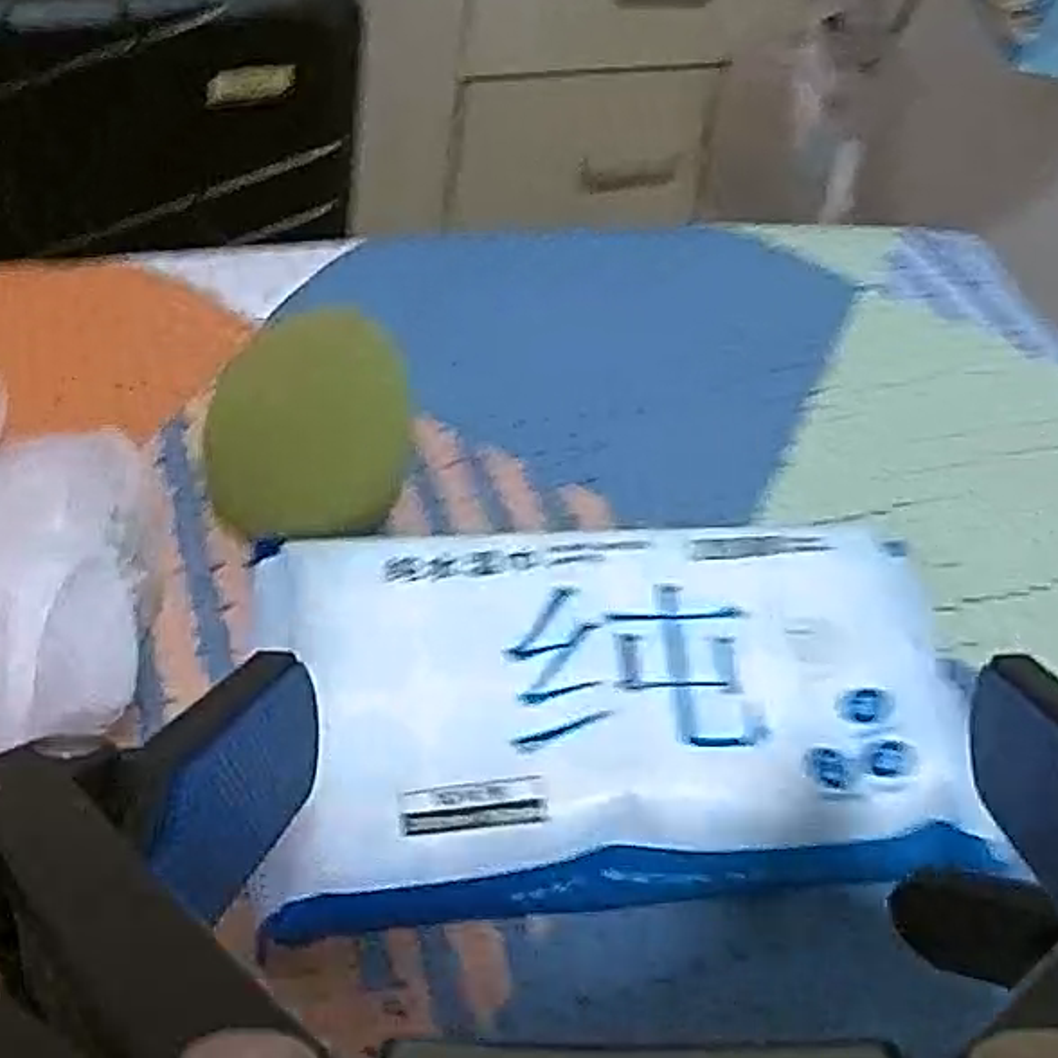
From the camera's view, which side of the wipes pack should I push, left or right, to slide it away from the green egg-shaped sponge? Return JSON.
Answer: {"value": "left"}
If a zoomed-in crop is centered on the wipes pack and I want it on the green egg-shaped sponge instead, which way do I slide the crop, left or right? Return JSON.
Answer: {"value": "left"}
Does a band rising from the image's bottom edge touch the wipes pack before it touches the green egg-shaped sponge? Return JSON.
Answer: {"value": "yes"}
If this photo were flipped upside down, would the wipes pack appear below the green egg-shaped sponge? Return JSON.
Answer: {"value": "no"}
